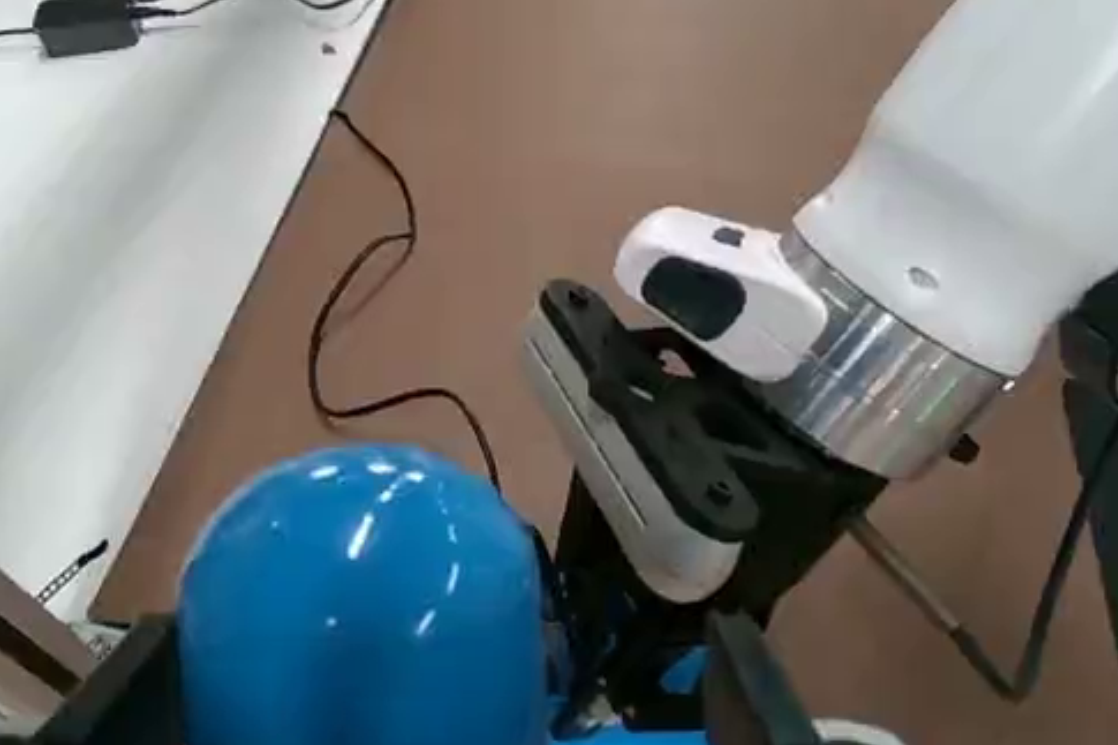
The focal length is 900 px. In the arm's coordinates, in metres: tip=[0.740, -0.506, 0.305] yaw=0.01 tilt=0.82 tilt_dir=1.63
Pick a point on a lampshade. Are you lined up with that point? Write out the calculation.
Lampshade: pixel (365, 665)
Spot straight below the gripper: (454, 630)
Offset right in the picture ~ -0.005 m
Offset up in the picture ~ -0.022 m
Picture right, in the arm's axes = (cos(yaw), sin(yaw)) = (cos(0.01), sin(0.01)) = (1.000, 0.010)
Picture up, in the arm's axes = (-sin(yaw), cos(yaw)) = (-0.010, 1.000)
Move = offset right * picture right + offset up * picture up = -0.005 * (1.000, 0.010) + (-0.022) * (-0.010, 1.000) = (-0.005, -0.022) m
Target = tip + move = (0.740, -0.506) + (-0.005, -0.022) = (0.735, -0.528) m
Distance to move = sqrt((-0.005)**2 + (-0.022)**2) = 0.023 m
Lined up (within 0.02 m)? 0.023 >= 0.02, so no
